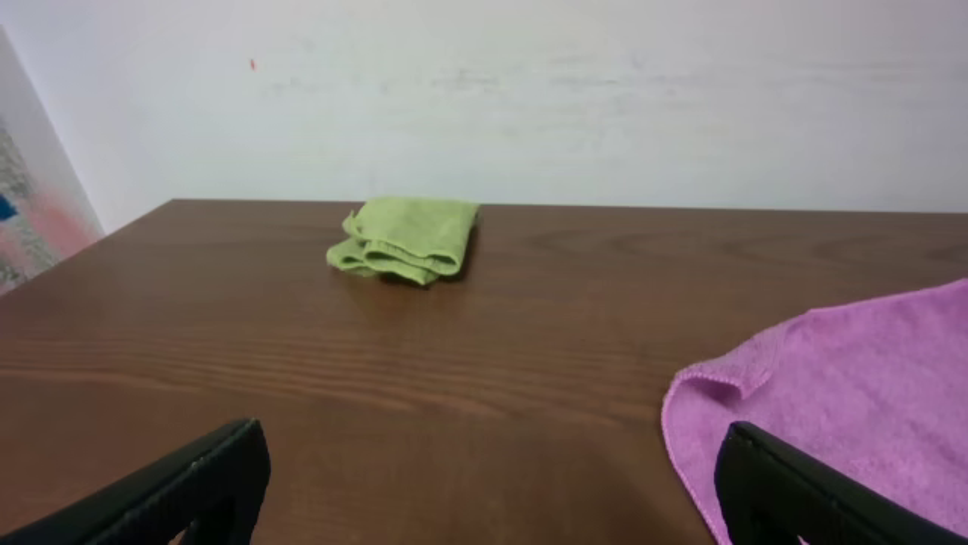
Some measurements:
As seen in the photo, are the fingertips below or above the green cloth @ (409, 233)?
below
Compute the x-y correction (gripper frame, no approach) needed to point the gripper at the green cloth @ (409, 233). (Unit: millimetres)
77 left, 104 down
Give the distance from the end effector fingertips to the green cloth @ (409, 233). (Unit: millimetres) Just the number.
399
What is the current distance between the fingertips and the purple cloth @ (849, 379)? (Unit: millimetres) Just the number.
352
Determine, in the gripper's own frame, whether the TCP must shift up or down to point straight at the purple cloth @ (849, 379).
down
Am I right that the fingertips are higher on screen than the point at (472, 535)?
yes
